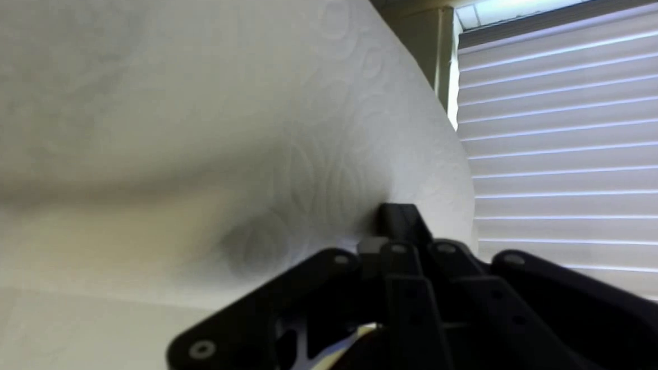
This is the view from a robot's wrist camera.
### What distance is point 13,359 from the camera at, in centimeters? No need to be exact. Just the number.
18

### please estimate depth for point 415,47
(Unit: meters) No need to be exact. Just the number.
0.50

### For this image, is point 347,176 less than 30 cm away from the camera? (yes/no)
yes

